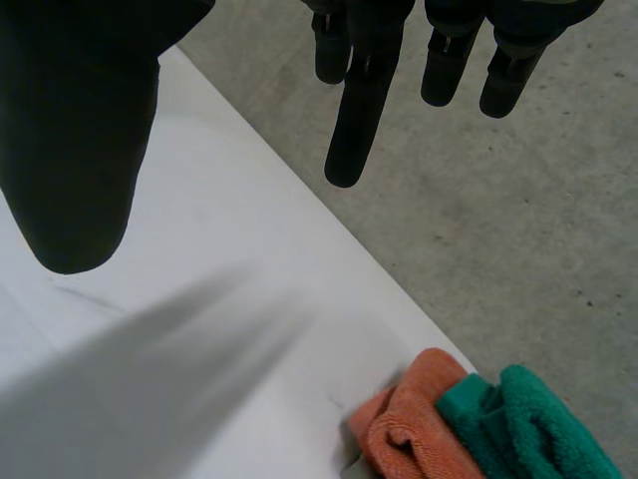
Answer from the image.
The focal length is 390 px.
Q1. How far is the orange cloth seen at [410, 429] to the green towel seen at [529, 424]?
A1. Approximately 7.5 centimeters

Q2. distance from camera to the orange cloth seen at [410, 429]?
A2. Approximately 25.0 centimeters

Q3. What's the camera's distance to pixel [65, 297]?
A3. Approximately 23.3 centimeters

